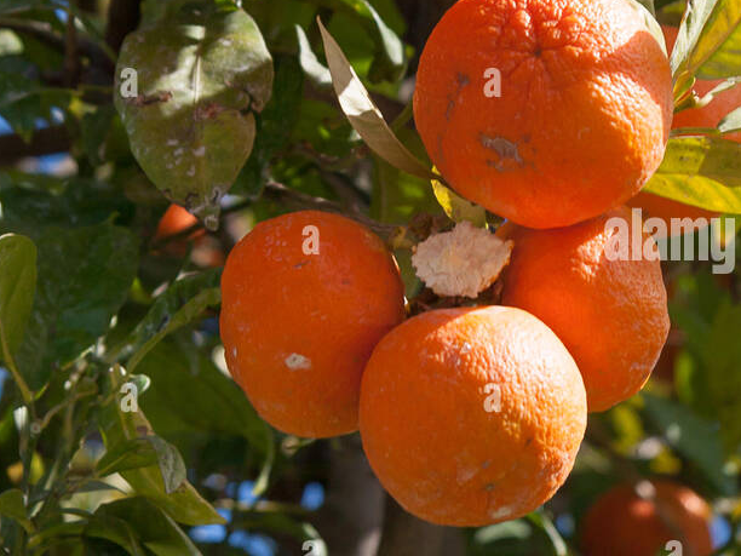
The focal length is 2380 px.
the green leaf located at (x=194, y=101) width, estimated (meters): 0.045
